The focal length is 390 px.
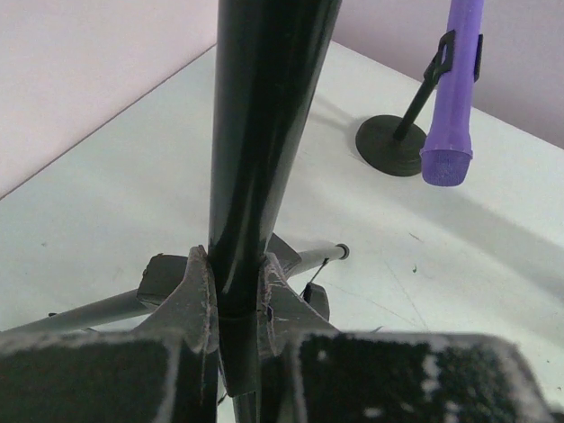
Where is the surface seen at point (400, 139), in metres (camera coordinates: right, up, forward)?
(0.172, 0.104, 0.580)

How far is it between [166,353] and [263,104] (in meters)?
0.047

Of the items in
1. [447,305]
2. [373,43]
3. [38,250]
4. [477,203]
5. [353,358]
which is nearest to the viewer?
[353,358]

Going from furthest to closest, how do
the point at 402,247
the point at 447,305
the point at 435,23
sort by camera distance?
the point at 435,23 → the point at 402,247 → the point at 447,305

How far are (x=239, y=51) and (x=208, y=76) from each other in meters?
0.590

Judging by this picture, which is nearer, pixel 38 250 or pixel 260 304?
pixel 260 304

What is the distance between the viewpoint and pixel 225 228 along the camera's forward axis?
9.8 cm

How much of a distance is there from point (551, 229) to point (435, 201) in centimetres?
16.2

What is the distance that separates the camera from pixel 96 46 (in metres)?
0.446

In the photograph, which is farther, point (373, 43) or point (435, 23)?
point (373, 43)

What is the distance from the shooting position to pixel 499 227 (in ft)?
1.780

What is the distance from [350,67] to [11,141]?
53.9 cm

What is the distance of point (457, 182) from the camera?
0.421 m

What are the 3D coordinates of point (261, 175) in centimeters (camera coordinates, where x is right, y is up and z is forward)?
(-0.5, 0.8, 8.3)

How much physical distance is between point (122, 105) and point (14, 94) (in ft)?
0.542

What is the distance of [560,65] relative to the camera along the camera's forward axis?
63.1 cm

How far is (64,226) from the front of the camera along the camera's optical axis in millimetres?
423

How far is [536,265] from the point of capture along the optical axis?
517 millimetres

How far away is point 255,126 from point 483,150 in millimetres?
641

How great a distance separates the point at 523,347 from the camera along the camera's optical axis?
17.67 inches

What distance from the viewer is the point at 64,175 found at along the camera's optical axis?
1.508 ft

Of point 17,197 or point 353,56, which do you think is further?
point 353,56

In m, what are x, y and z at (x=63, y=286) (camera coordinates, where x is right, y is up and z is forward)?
(-0.230, -0.079, 0.387)
